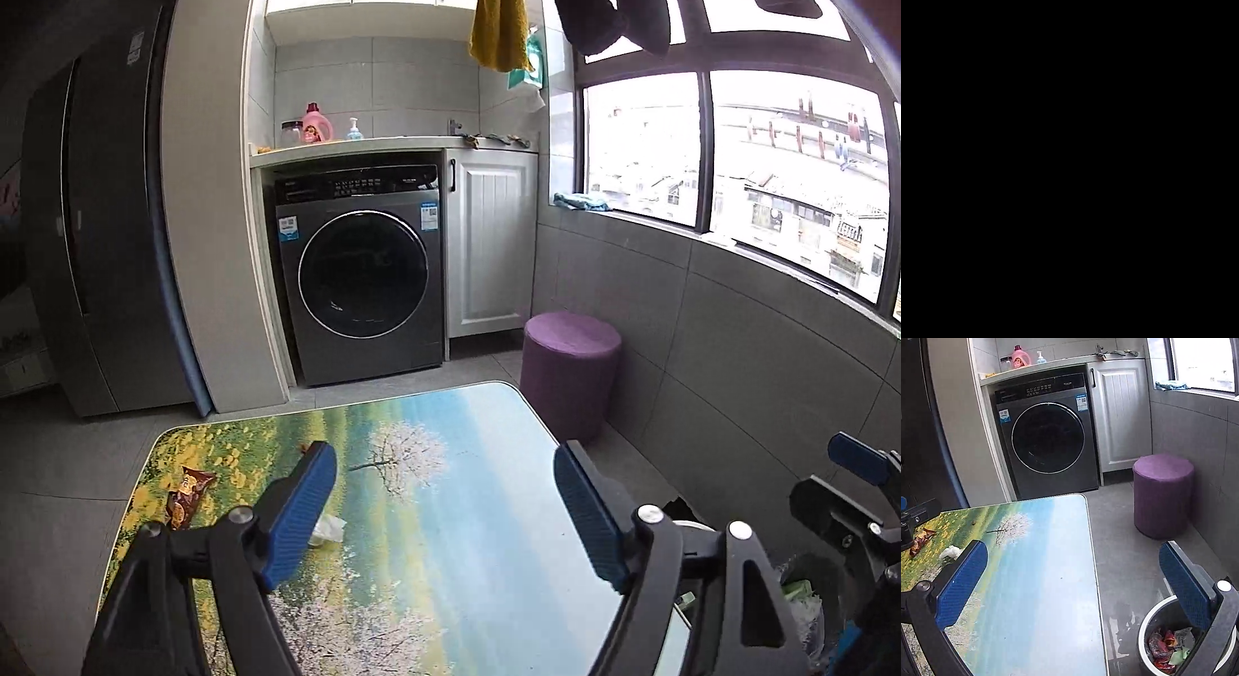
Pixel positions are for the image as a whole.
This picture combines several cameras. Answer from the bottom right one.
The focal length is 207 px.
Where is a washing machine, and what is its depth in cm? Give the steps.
Position in the image: (1048, 438)
Endpoints: (1004, 443), (1093, 430)
Apparent size = sqrt((1093 - 1004)**2 + (443 - 430)**2) = 90 px
True size ~ 59.7 cm
Distance from the camera = focal length * true size / apparent size = 207 * 59.7 / 90 = 137.3 cm
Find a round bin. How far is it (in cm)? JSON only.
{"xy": [1147, 629], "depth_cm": 37.8}
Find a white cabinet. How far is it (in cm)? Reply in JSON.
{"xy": [1122, 414], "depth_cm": 131.8}
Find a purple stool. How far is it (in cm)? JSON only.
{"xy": [1164, 495], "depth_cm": 84.0}
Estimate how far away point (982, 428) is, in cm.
119.3
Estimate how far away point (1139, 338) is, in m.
1.10
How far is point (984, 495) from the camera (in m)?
1.40
